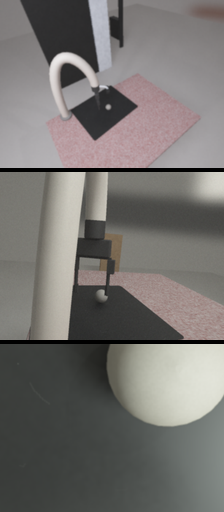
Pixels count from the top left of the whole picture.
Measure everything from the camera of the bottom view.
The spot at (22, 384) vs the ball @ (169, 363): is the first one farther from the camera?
yep
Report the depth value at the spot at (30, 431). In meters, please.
0.180 meters
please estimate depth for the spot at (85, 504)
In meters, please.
0.187 meters
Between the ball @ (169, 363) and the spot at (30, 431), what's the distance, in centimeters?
7.1 centimeters
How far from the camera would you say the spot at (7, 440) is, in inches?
7.1 inches
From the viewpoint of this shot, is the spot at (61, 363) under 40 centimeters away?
yep
